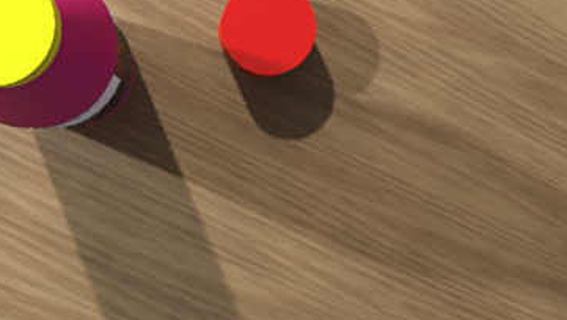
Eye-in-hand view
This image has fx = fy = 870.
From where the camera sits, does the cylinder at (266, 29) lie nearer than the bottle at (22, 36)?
No
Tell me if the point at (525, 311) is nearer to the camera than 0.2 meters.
No
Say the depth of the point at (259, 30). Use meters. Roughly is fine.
0.35 meters
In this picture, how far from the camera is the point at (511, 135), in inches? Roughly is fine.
15 inches
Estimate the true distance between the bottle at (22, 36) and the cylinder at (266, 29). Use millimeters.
157 millimeters
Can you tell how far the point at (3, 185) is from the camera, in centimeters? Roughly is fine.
37 centimeters
